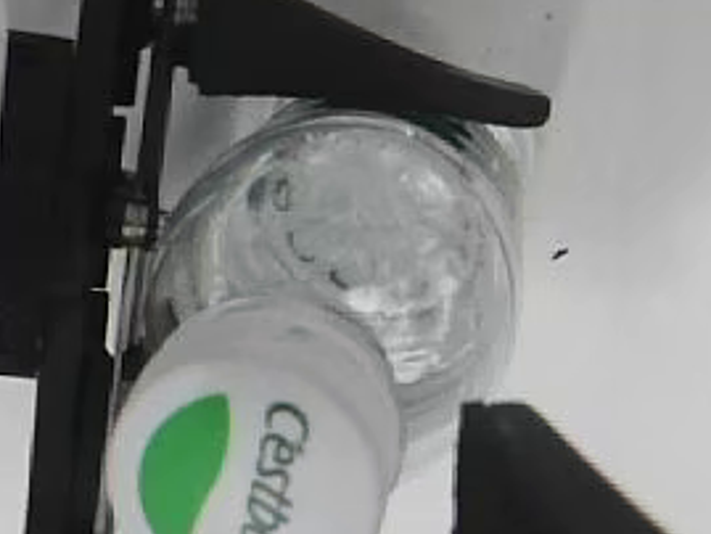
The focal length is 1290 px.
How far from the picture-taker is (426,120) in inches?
9.05

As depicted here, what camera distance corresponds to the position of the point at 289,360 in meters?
0.140

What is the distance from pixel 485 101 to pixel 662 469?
0.398ft

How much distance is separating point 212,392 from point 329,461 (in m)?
0.014

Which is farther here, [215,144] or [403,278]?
[215,144]

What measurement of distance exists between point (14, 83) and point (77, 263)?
32 millimetres

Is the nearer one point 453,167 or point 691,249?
point 453,167

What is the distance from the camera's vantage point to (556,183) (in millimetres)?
301

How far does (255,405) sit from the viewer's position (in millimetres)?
138

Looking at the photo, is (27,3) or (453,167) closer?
(453,167)

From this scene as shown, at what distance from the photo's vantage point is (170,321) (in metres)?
0.206

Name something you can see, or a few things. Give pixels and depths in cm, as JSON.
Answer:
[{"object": "cap", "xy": [255, 458], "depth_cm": 13.9}]

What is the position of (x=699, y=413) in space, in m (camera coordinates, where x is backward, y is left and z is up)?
(-0.313, -0.079, -0.034)

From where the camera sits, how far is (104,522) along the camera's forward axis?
0.849 ft

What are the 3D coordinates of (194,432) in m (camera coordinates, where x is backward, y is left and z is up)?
(-0.139, 0.017, -0.018)

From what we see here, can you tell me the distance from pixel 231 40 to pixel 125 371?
0.068 meters

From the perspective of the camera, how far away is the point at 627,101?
11.55 inches

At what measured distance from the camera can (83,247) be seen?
8.32 inches
